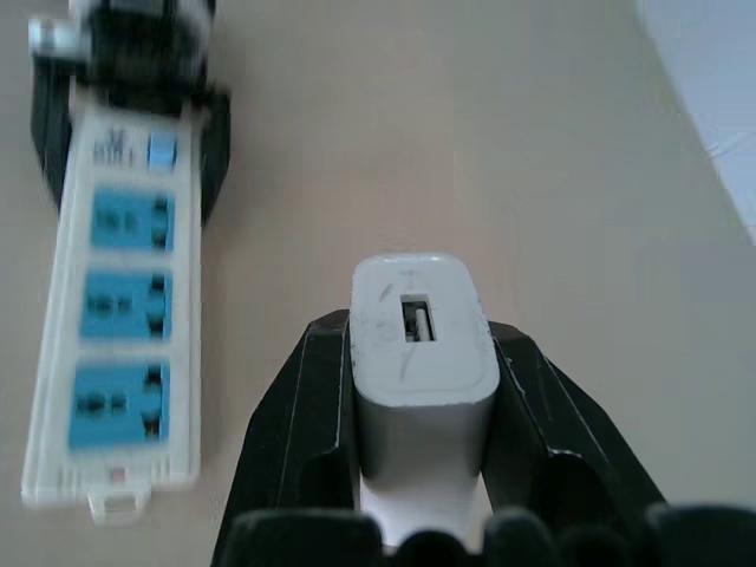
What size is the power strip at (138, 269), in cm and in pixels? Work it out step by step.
Real span ≈ 19.4 cm
Endpoints: (104, 522), (160, 117)
Apparent span = √((160 − 104)² + (522 − 117)²) = 409 px
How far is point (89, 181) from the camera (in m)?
0.215
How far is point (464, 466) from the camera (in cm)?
7.7
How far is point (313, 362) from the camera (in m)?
0.073
